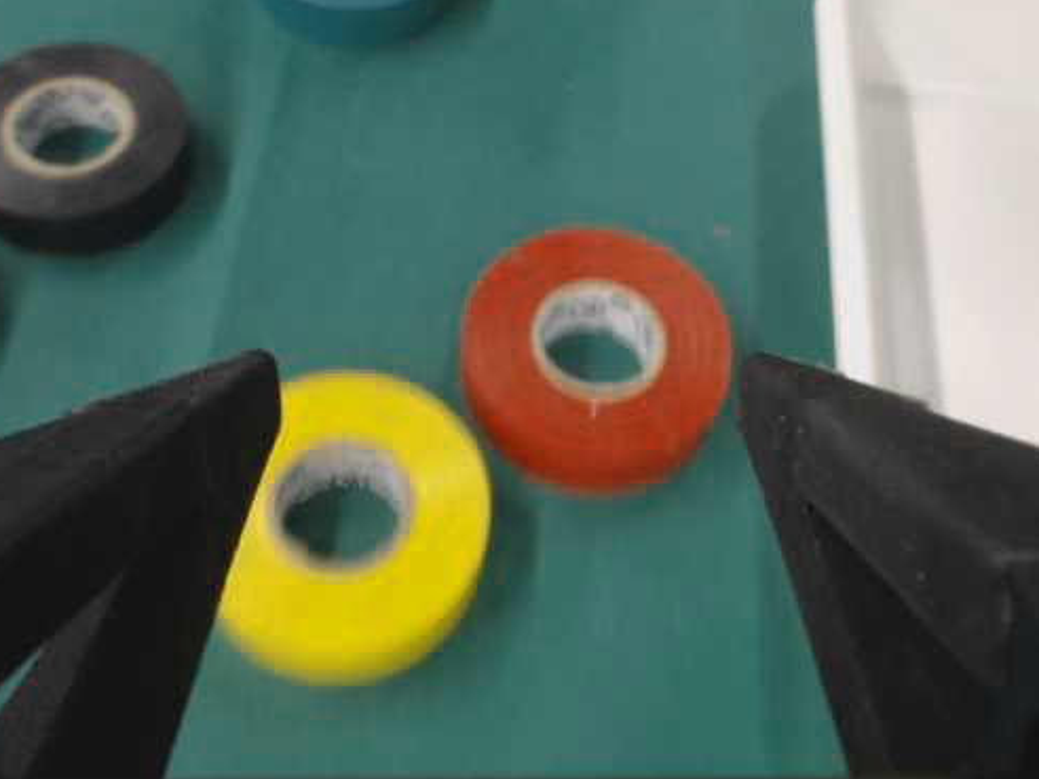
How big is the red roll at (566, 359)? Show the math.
True size ≈ 7.1 cm
Edge pixels: (463, 359), (731, 359)
Size in pixels = 731 - 463 = 268 px
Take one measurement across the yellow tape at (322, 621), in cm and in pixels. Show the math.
True size ≈ 7.7 cm
Edge pixels: (322, 682), (409, 384)
Size in pixels = √((409 - 322)² + (682 - 384)²) = 310 px
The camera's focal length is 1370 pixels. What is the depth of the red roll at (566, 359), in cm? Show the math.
Depth = focal length × true size / size in pixels = 1370 × 7.1 / 268 = 36.3 cm
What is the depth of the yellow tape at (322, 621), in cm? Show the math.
Depth = focal length × true size / size in pixels = 1370 × 7.7 / 310 = 34.0 cm
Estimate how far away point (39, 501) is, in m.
0.10
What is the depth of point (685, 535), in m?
0.35
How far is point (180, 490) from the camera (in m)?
0.12
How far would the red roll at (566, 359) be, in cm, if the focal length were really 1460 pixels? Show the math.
Depth = focal length × true size / size in pixels = 1460 × 7.1 / 268 = 38.7 cm
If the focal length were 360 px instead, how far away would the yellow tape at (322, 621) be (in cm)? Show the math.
Depth = focal length × true size / size in pixels = 360 × 7.7 / 310 = 8.9 cm
